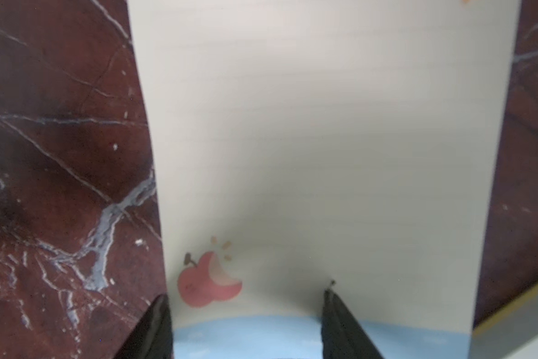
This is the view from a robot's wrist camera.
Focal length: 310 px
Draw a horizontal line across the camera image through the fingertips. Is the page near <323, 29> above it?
Yes.
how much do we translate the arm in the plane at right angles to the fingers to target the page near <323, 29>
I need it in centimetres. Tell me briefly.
About 1.9 cm to the right and 7.5 cm up.
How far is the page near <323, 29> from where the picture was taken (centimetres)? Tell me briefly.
Roughly 7.6 cm.
